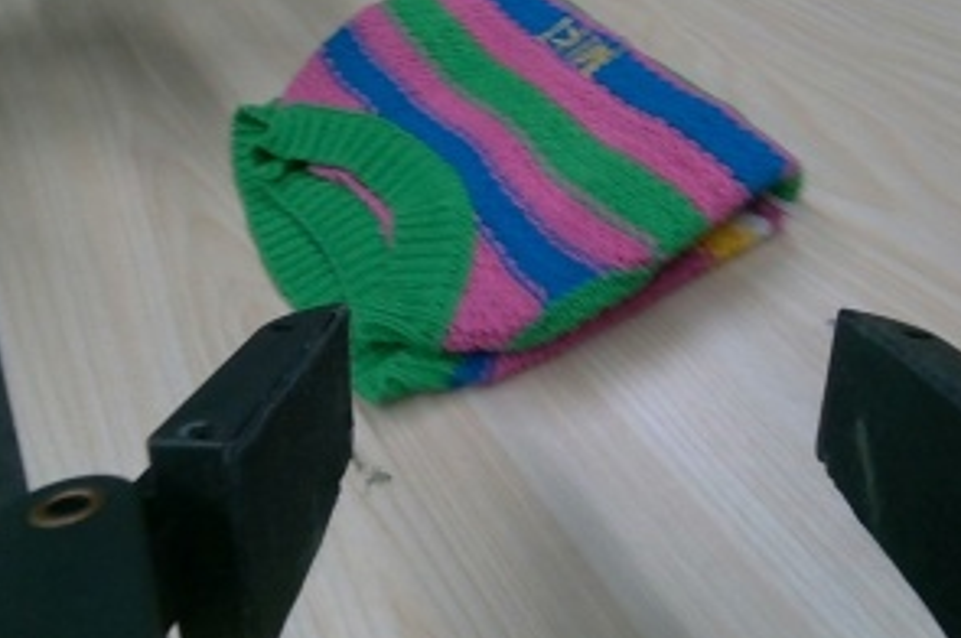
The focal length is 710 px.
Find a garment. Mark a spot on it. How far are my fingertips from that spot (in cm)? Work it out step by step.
Where the fingertips would meet: at (573, 337), depth ~ 11.2 cm
Garment: at (496, 177), depth ~ 20.7 cm
Forward = object depth - fingertip depth = 20.7 - 11.2 = 9.5 cm
Right of the fingertips ~ -1.5 cm
Down from the fingertips ~ -4.1 cm
Distance = sqrt(forward**2 + right**2 + down**2) = sqrt(9.5**2 + (-1.5)**2 + (-4.1)**2) = 10.5 cm
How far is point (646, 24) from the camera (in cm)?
27.6
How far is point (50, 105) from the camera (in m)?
0.300
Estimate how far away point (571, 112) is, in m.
0.213
